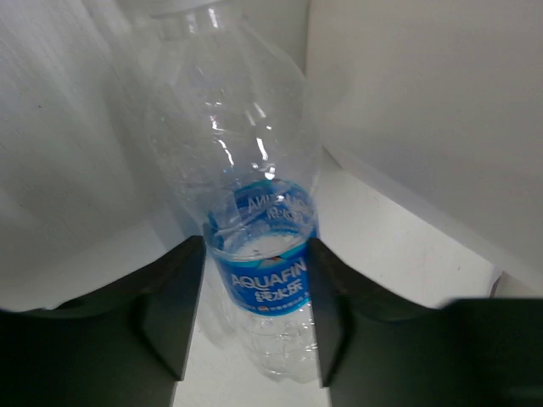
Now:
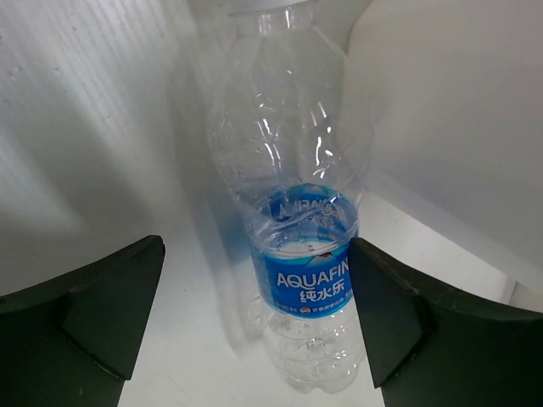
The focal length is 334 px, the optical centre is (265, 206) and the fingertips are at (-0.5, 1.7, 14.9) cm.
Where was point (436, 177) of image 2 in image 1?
[400, 154]
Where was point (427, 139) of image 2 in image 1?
[387, 114]
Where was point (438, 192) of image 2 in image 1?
[404, 169]
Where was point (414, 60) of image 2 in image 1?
[371, 29]
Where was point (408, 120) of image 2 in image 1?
[367, 95]
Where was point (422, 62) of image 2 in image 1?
[379, 31]
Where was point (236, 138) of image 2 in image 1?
[176, 142]
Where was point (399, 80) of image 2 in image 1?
[357, 52]
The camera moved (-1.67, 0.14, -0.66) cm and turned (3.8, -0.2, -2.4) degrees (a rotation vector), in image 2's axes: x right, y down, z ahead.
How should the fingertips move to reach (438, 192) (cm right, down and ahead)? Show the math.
Match in image 1: (404, 169)
Lens distortion: small
Corrected for the turn = (404, 169) rotated by (-3.8, 0.2, 2.4) degrees = (406, 197)
Disparity in x = 406 - 438 = -32 px
Pixels from centre = 406 - 265 = 141 px
Depth = (focal length * move right - pixels from centre * move ahead) / disparity = (334 * (-1.67) - 141 * (-0.66)) / (-32) = (-557.78 - (-93.06)) / (-32) = -464.72 / (-32) = 14.5 cm
Right of the camera = (x - centre x) * depth / focal length = (438 - 265) * 14.5 / 334 = 7.5 cm
Down from the camera = (y - centre y) * depth / focal length = (192 - 206) * 14.5 / 334 = -0.6 cm
Offset = (right, down, depth) - fingertips = (7.5, -0.6, 14.5) - (-0.5, 1.7, 14.9) = (8.0, -2.3, -0.4) cm
Between the fingers? no
